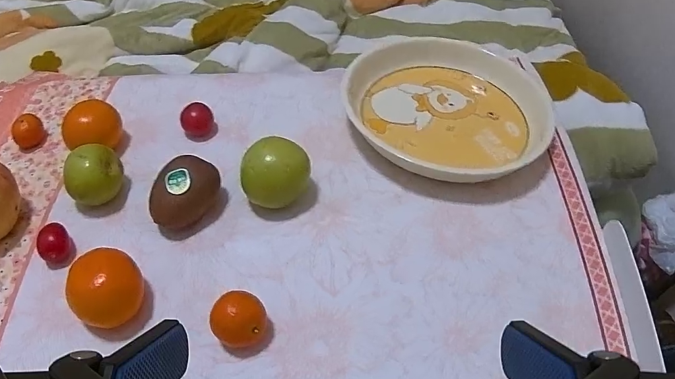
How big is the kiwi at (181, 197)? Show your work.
Actual size ≈ 5.9 cm
Edge pixels: (168, 228), (200, 158)
Size in the image = √((200 − 168)² + (228 − 158)²) = 77 px
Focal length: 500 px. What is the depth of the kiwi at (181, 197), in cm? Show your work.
Distance = focal length × actual size / size in the image = 500 × 5.9 / 77 = 38.3 cm
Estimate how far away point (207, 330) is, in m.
0.323
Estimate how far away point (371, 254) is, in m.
0.365
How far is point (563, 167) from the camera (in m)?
0.421
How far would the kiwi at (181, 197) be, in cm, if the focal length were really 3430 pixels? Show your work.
Distance = focal length × actual size / size in the image = 3430 × 5.9 / 77 = 262.8 cm
